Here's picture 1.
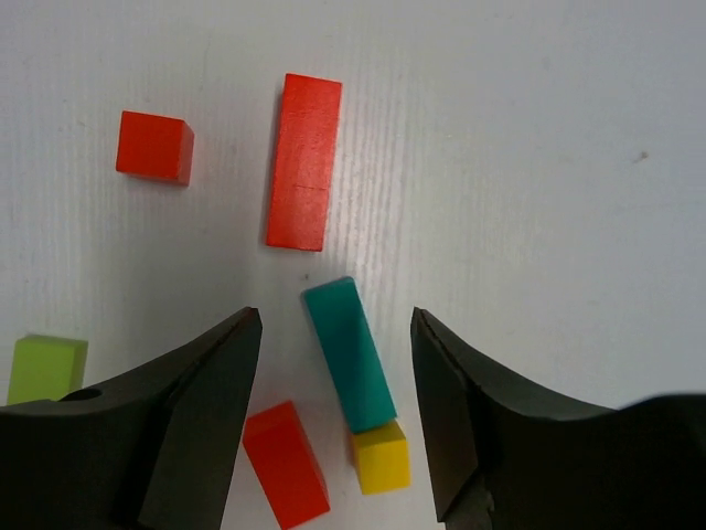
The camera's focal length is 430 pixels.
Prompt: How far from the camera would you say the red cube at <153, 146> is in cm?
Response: 17.7cm

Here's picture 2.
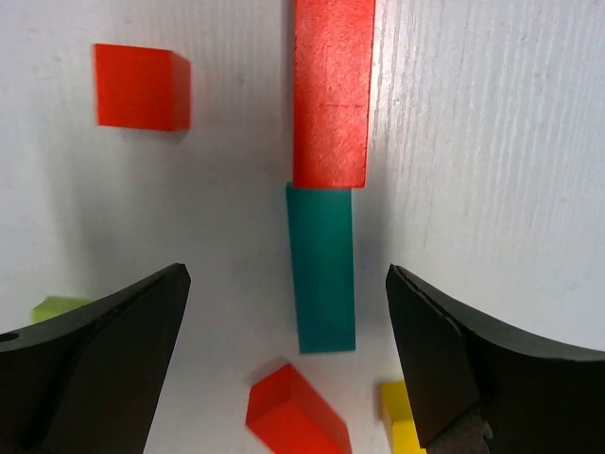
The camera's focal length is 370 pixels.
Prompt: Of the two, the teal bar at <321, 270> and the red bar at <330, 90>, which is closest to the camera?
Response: the red bar

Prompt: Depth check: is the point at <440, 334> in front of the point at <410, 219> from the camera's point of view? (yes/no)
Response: yes

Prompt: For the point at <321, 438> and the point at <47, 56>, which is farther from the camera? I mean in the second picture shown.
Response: the point at <321, 438>

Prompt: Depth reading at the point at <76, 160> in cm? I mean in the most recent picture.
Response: 14.7cm

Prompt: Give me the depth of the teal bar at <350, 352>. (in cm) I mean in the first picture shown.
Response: 21.1cm

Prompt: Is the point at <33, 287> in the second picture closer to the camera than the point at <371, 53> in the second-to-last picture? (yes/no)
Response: yes

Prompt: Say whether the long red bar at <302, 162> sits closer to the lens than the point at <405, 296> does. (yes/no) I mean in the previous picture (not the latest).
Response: yes

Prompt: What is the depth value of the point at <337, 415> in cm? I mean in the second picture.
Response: 18.7cm

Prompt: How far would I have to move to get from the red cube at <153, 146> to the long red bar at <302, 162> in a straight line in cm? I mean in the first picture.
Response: 6.2cm

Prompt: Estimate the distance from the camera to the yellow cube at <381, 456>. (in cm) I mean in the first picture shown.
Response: 20.6cm

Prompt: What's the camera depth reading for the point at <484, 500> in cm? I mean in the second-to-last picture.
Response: 7.3cm

